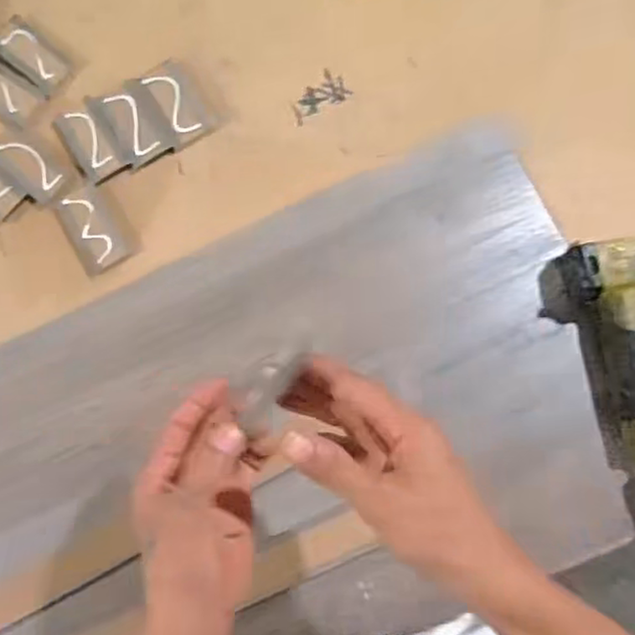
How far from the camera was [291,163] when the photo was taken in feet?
2.00

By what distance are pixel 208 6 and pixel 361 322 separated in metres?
0.33

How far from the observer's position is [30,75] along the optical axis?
1.989 ft

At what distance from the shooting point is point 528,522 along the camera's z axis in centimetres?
55.0

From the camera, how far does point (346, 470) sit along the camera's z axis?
0.35 metres

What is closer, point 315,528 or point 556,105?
point 315,528

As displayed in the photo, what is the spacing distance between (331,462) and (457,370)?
0.852 ft

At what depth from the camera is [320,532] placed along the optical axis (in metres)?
0.54

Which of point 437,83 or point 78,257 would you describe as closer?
point 78,257

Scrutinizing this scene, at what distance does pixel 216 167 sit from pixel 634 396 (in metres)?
0.40

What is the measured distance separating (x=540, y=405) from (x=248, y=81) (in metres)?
0.39

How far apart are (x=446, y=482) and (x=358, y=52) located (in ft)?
1.45

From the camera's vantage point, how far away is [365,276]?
0.58 metres

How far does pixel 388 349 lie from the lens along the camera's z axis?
0.58 metres

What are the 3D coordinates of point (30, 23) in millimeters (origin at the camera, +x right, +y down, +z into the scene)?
(-278, -282, 619)

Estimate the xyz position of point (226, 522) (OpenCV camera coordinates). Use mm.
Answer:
(-54, 120, 371)

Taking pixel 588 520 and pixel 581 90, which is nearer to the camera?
pixel 588 520

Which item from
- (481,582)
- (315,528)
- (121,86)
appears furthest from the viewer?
(121,86)

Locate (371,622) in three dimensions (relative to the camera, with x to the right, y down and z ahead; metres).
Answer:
(0.043, 0.247, 0.524)

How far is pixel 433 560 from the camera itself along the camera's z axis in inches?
13.49

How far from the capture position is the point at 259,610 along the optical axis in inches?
20.59

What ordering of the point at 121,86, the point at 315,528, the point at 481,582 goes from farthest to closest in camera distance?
the point at 121,86 > the point at 315,528 > the point at 481,582

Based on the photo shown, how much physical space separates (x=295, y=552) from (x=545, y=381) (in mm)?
253
